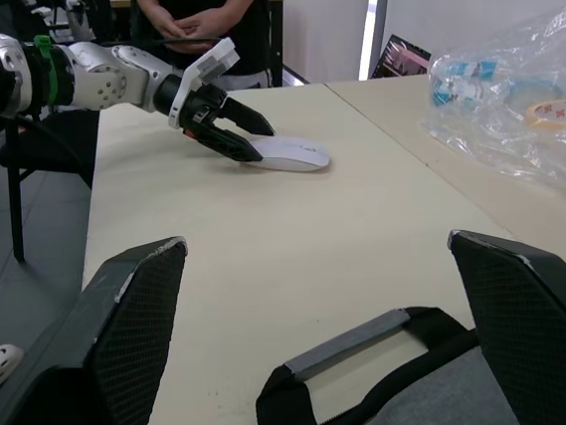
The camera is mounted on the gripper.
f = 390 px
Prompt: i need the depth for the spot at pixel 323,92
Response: That's 732 mm.

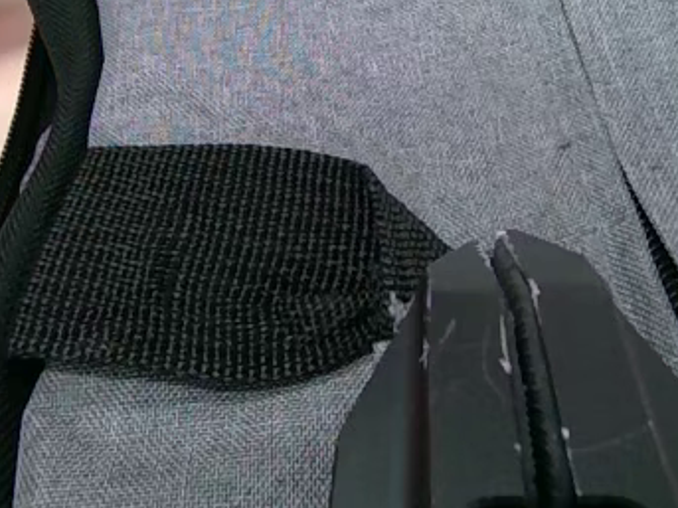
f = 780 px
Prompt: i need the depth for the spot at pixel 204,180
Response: That's 113 mm.

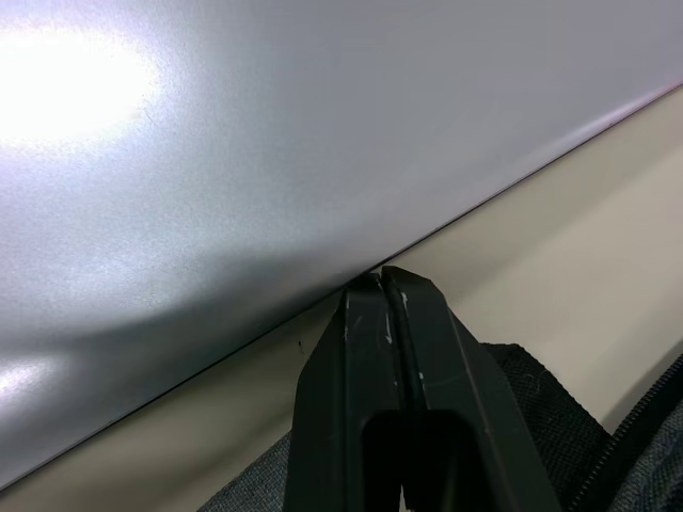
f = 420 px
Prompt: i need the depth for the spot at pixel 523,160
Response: That's 110 mm.

